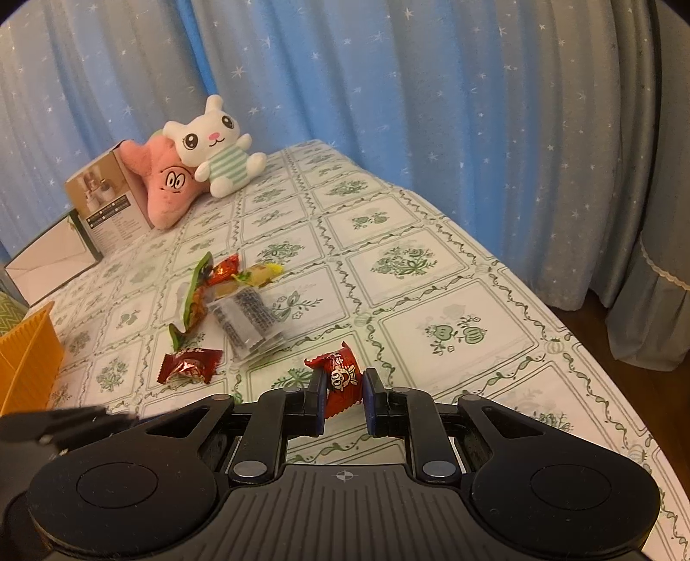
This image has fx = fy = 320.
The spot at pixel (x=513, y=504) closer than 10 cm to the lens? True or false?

True.

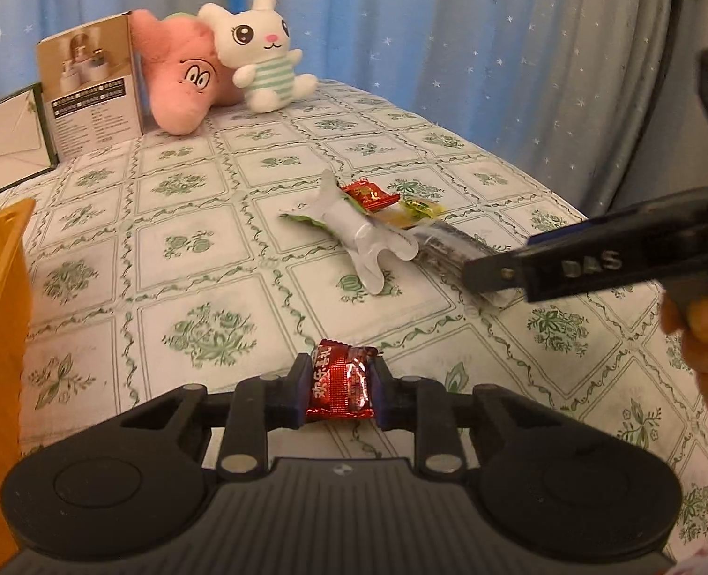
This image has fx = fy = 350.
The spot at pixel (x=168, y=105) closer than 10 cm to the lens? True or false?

False.

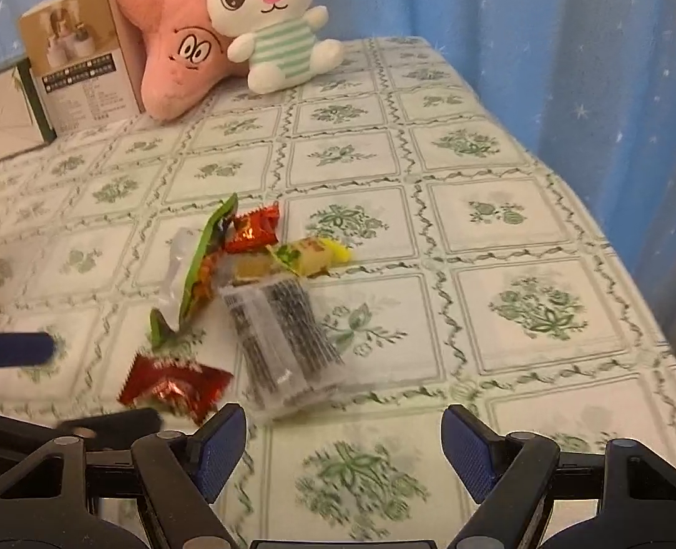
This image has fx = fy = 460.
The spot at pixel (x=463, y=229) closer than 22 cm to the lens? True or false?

False.

